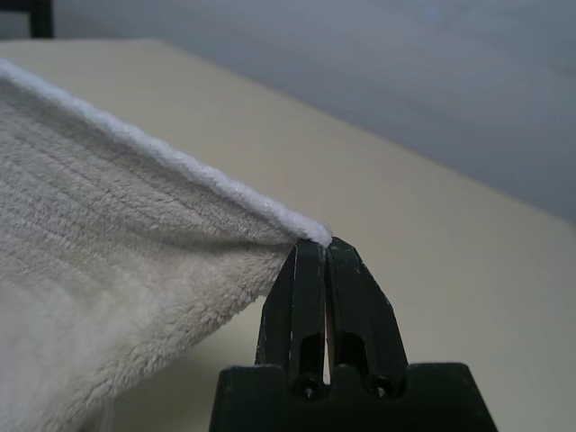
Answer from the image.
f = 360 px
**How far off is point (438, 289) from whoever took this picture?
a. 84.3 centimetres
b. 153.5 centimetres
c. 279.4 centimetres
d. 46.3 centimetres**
d

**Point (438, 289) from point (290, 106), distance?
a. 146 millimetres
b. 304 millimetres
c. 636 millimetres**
c

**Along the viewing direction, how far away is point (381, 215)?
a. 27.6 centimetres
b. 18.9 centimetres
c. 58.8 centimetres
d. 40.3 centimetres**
c

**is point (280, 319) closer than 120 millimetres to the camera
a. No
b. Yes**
b

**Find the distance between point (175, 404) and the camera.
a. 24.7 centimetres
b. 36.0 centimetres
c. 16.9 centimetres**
a

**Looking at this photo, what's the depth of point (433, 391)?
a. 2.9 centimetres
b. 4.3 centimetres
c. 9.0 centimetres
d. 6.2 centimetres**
d

